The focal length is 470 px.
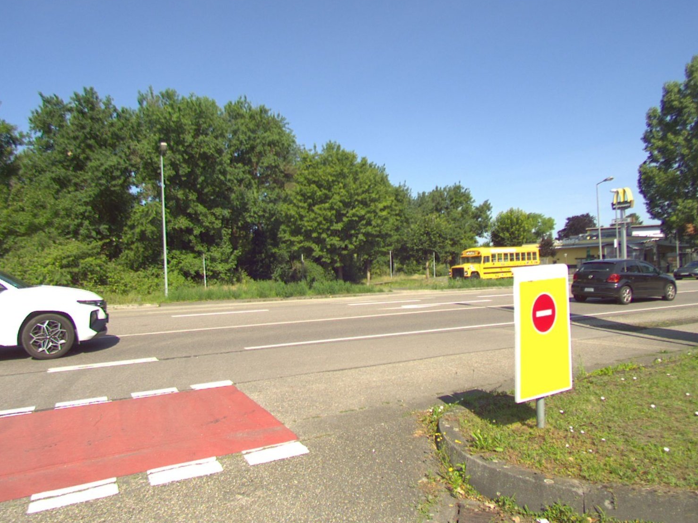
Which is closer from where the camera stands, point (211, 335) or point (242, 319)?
point (211, 335)

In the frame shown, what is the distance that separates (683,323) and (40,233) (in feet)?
95.6

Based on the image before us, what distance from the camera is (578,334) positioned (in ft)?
28.9

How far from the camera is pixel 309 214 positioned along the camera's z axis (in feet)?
102

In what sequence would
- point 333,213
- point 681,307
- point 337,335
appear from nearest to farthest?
point 337,335 < point 681,307 < point 333,213

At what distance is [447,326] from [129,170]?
85.9 ft

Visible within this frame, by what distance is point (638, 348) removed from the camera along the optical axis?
5929 millimetres

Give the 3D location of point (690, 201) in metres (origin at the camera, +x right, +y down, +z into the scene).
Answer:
(37.49, -6.39, 54.69)

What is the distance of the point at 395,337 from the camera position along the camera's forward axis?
8.36 meters

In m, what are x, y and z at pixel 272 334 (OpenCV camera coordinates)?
(-1.43, 1.32, 8.71)

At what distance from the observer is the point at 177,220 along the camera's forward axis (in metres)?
30.9

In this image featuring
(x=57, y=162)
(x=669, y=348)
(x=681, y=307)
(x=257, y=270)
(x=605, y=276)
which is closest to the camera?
(x=669, y=348)

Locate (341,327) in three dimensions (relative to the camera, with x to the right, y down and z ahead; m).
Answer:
(-0.17, 1.33, 9.84)

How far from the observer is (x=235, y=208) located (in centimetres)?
3487

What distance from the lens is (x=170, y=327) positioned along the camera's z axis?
1014 centimetres

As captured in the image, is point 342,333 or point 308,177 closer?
point 342,333

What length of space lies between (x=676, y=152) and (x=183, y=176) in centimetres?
5707

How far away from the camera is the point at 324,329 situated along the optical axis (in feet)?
30.4

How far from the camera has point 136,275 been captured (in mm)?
31704

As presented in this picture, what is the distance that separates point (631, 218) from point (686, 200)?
60.6ft

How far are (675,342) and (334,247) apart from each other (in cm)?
2242

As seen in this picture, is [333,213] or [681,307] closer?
[681,307]

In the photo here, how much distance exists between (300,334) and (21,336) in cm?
455
